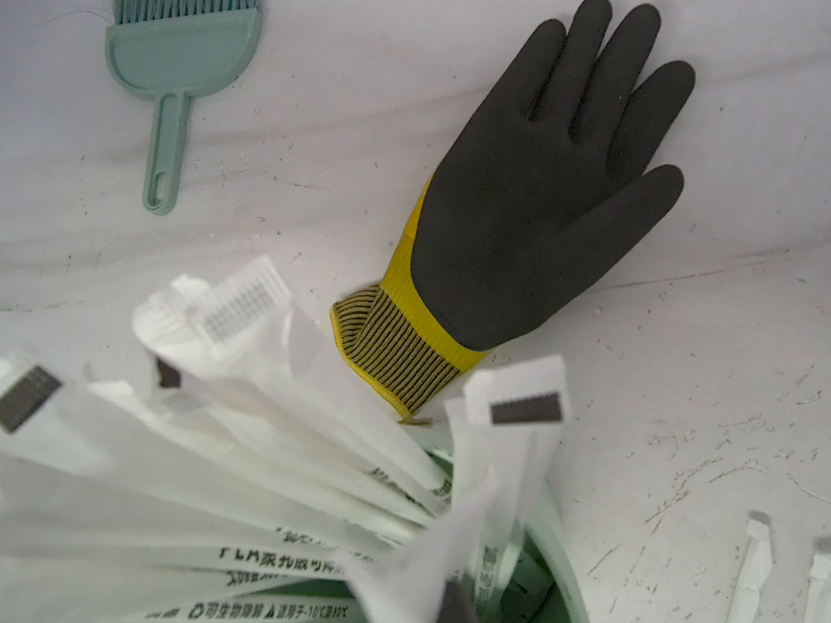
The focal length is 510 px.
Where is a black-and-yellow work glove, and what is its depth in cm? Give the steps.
Pixel: (541, 197)
Edge pixels: (448, 152), (608, 270)
Size in the image = sqrt((608 - 448)^2 + (270 - 152)^2) = 199 px
True size: about 10.5 cm
Depth = focal length * true size / size in the image = 510 * 10.5 / 199 = 26.9 cm
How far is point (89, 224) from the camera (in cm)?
35.6
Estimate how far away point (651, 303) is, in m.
0.27
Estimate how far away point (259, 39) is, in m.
0.35
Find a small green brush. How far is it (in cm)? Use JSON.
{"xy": [181, 36], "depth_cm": 35.5}
